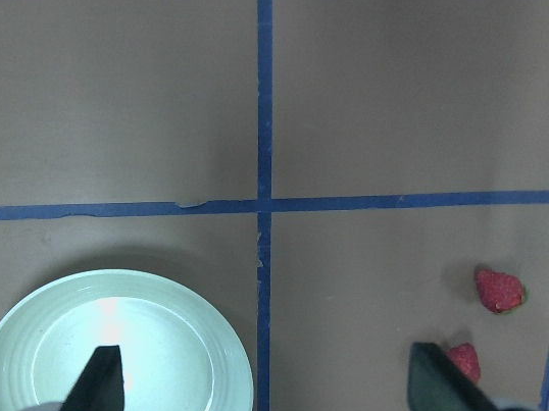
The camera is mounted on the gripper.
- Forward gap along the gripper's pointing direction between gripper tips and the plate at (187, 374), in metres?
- ~0.189 metres
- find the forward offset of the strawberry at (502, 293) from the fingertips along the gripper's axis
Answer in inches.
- ~7.3 inches
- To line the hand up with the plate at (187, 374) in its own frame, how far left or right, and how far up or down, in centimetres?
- Left 4.9 centimetres, down 10.5 centimetres
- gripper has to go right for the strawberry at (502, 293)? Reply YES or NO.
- YES
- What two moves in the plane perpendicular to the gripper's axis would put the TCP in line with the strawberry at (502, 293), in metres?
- Right 0.182 metres, down 0.037 metres
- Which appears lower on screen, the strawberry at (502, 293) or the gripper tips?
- The gripper tips
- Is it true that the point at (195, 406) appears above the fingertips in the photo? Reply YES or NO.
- NO
